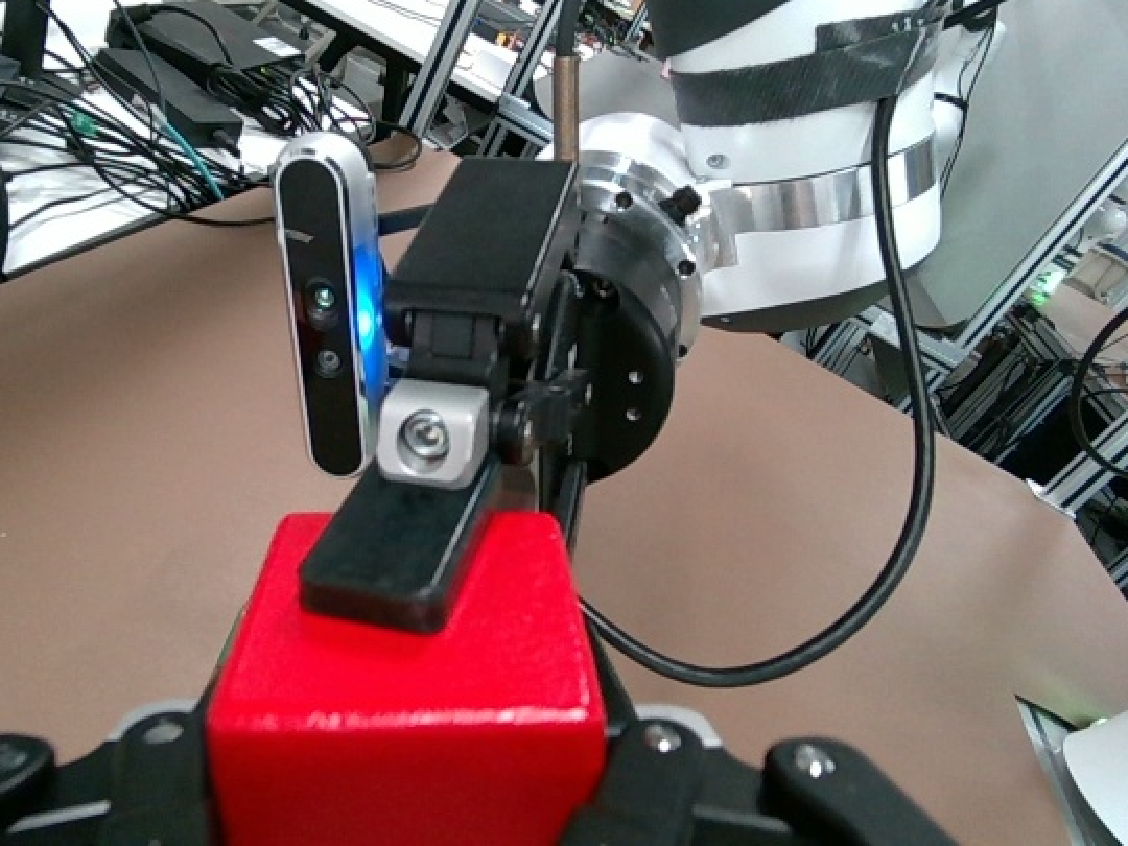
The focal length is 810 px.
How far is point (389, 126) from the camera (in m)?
1.34
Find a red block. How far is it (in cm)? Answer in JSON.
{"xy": [354, 732], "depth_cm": 9.6}
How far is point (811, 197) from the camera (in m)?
0.28
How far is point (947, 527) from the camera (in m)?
1.05
